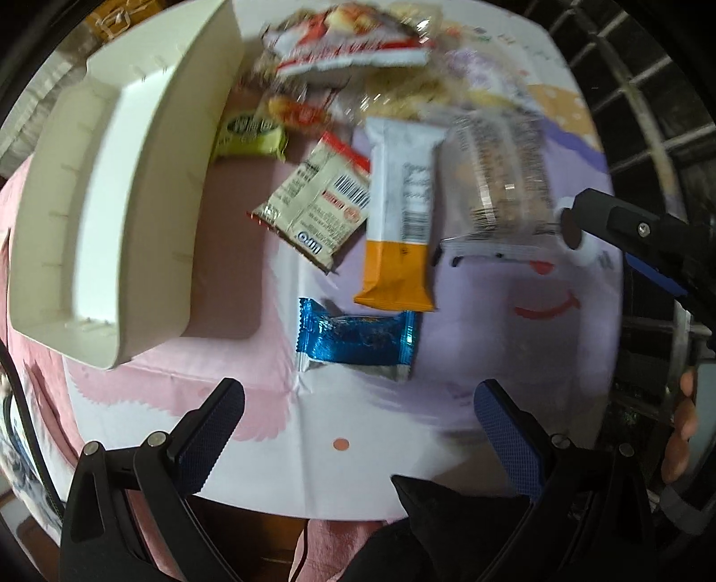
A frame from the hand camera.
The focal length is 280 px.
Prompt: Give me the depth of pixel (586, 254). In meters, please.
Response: about 0.189 meters

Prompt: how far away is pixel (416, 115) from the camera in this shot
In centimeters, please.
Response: about 15.5 centimeters

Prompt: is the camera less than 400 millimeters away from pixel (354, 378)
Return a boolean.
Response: true

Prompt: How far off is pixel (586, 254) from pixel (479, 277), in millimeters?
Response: about 127 millimeters

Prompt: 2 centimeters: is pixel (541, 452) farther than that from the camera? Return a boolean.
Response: true

